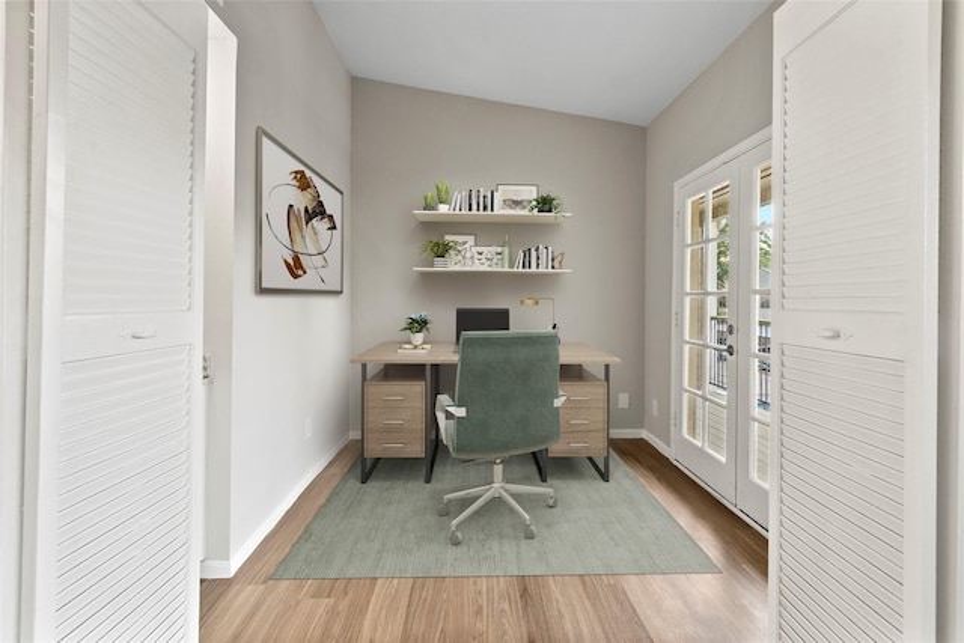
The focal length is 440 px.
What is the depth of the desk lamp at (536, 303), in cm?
319.9
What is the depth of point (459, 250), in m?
3.402
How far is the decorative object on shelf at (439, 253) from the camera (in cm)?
331.2
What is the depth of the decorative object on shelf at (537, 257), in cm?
332.6
